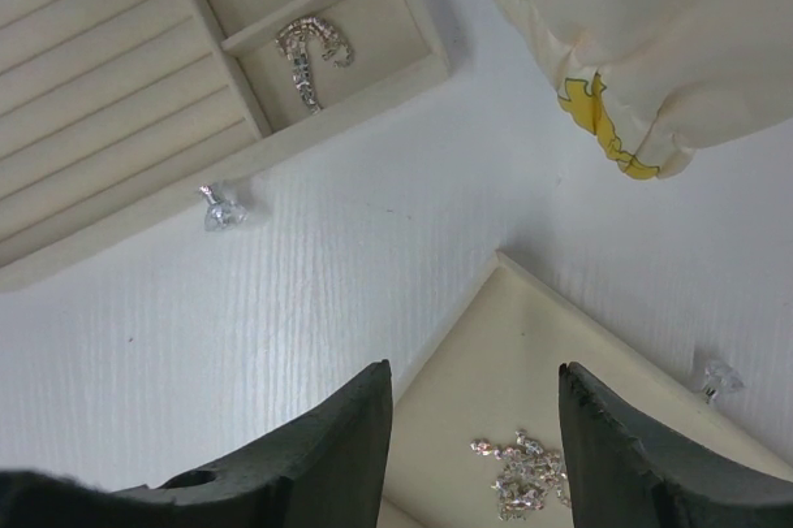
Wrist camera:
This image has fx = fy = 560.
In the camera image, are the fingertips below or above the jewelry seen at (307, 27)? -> Below
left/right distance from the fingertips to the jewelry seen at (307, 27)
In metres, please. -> Left 0.071 meters
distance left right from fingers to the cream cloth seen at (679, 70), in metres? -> Right 0.036 meters
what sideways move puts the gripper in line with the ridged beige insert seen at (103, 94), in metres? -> Left 0.156 meters
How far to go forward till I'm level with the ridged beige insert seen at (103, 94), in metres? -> Roughly 0.137 meters
